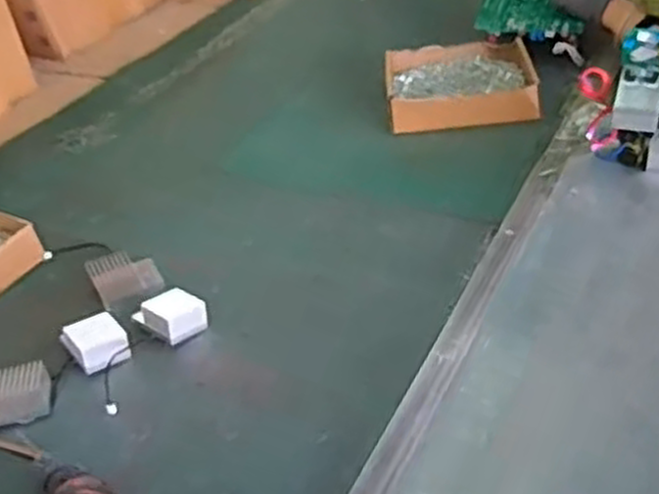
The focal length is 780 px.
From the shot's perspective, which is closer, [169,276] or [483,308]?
[483,308]

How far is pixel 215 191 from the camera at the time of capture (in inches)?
41.88

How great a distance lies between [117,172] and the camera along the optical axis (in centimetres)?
111.9

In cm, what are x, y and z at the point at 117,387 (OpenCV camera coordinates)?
(-20.2, 13.7, 75.5)

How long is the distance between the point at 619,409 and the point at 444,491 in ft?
0.590

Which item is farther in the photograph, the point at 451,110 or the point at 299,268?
the point at 451,110

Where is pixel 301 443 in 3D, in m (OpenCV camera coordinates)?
(-0.025, 0.174, 0.674)

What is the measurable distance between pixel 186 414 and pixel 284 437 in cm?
10.3

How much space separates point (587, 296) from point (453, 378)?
18.5 cm

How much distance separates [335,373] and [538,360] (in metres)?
0.194

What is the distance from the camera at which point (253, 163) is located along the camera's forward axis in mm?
1124

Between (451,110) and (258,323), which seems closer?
(258,323)

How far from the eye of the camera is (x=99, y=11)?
1585 millimetres

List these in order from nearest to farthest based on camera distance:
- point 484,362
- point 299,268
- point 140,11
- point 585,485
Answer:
point 585,485
point 484,362
point 299,268
point 140,11

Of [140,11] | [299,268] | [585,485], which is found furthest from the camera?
[140,11]

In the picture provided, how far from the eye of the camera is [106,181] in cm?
109.9

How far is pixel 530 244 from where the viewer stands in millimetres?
857

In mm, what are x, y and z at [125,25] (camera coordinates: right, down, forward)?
(-398, -432, 1647)

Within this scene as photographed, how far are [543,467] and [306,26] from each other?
1.080m

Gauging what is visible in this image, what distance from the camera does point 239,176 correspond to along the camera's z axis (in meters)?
1.098

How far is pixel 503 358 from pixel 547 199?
0.278 metres

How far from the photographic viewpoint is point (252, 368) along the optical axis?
2.523 ft

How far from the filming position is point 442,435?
2.127 feet
